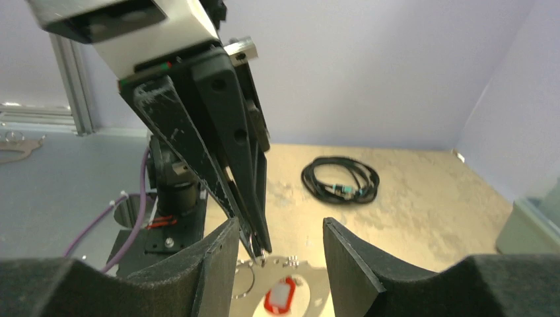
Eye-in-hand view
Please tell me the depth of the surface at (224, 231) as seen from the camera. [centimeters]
12.1 centimeters

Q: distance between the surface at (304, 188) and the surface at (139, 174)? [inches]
13.7 inches

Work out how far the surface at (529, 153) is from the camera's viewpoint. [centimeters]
66.7 centimeters

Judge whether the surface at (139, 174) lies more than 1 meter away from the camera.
no

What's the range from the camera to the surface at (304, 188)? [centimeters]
62.9 centimeters

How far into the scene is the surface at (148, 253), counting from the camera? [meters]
0.434 meters

